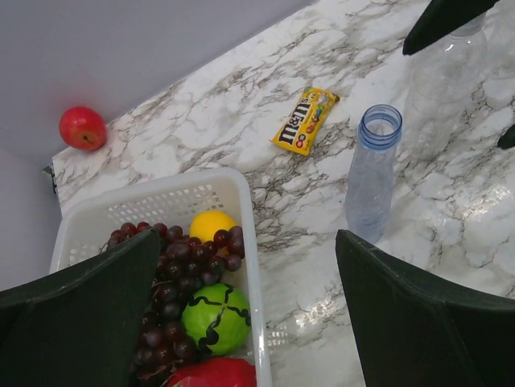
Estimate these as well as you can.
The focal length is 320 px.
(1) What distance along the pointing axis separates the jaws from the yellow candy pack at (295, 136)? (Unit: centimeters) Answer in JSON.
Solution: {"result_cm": 30.2}
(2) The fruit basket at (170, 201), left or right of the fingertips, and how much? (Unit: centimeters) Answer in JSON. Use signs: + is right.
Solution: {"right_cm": -11.2}
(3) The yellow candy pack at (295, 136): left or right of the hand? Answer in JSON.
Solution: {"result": "right"}
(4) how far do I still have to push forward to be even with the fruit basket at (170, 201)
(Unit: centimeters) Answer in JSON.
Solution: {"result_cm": 18.6}
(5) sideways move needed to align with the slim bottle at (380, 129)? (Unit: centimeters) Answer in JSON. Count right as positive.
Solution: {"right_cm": 9.6}
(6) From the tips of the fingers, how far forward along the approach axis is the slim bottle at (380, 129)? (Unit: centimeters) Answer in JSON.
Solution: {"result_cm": 10.7}
